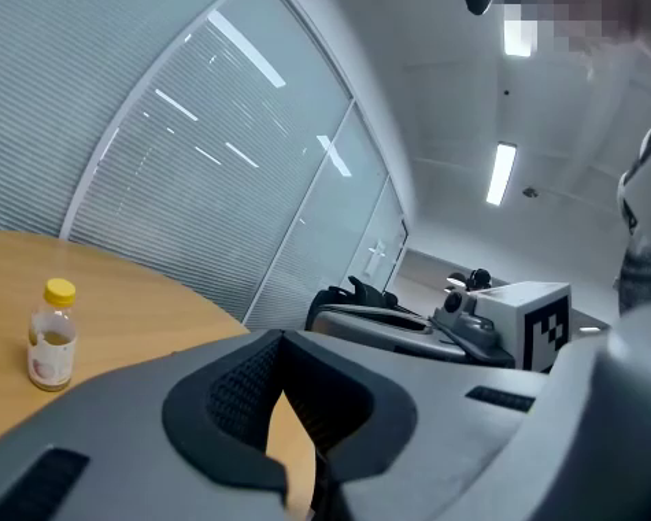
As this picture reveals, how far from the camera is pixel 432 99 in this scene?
7.274ft

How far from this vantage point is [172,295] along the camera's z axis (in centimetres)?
64.2

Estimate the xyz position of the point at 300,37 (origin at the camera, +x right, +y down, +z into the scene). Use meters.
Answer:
(-0.080, -1.362, 0.846)

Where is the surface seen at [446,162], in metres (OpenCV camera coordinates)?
(2.164, -1.615, 3.223)

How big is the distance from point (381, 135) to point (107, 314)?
2.501 metres

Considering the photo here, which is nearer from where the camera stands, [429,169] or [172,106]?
[172,106]

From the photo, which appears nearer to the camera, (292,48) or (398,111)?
(292,48)

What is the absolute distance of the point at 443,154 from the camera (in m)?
3.093

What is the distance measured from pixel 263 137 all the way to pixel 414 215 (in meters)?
3.731

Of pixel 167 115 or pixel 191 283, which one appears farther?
pixel 191 283

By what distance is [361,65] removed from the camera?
137.2 centimetres

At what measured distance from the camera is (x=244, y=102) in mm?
791

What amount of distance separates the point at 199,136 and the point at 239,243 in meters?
0.612

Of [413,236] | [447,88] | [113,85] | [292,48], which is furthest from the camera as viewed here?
[413,236]

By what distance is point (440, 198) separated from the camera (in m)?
4.250

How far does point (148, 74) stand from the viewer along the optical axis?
0.410 m

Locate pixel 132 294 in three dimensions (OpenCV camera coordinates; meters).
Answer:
(-0.590, 0.129, 0.478)

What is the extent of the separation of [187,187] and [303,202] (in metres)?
0.794

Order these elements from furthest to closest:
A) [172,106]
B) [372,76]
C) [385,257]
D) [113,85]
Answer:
[385,257], [372,76], [172,106], [113,85]

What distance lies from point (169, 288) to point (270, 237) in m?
0.717

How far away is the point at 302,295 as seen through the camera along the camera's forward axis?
181.4 cm

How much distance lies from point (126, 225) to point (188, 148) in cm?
43.3

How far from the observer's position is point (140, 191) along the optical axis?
59.9 cm
